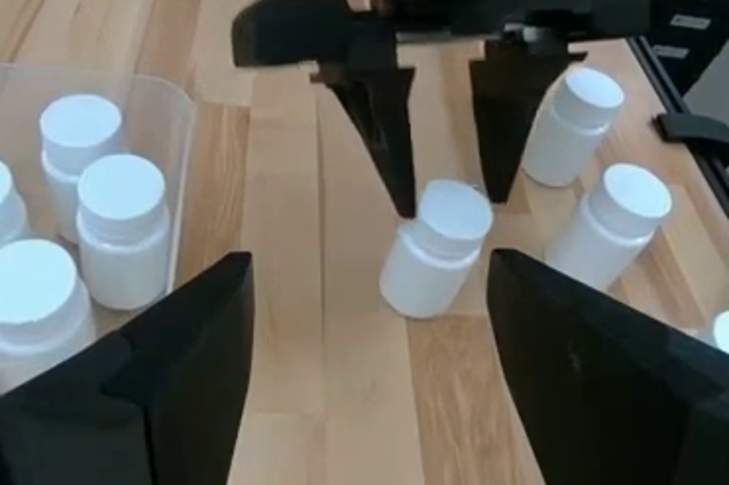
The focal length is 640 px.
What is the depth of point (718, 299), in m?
0.370
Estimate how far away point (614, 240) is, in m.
0.323
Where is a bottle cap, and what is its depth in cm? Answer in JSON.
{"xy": [83, 120], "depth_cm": 28.7}
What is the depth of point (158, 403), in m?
0.062
